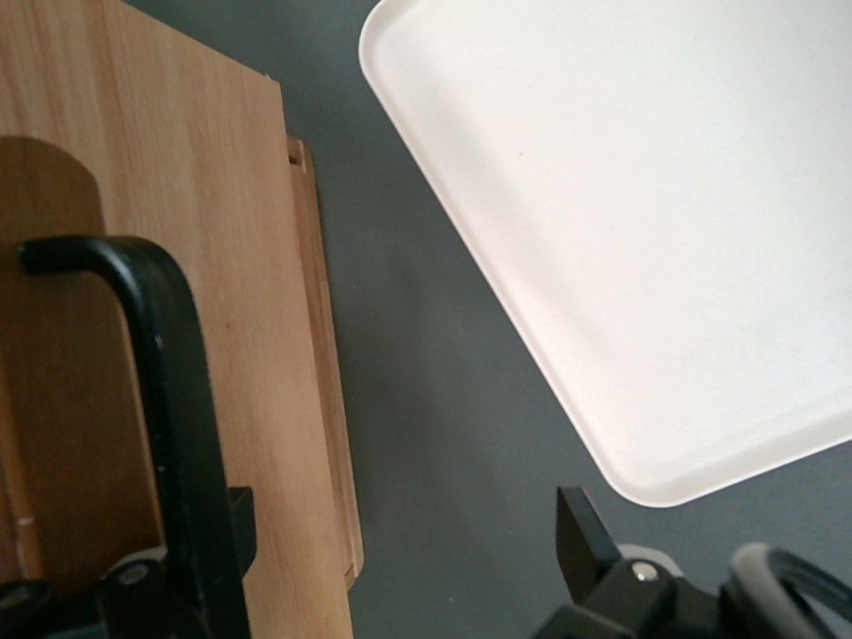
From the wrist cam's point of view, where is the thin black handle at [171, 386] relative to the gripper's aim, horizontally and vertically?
left: 41 mm, up: 47 mm

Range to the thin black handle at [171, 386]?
100 mm

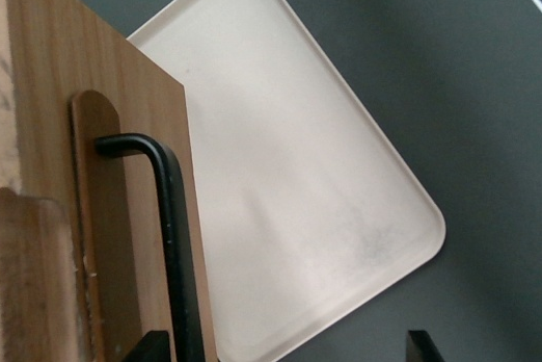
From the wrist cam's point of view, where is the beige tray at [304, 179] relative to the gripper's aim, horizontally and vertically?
right: 4 mm, up: 41 mm

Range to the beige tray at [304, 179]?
419 mm

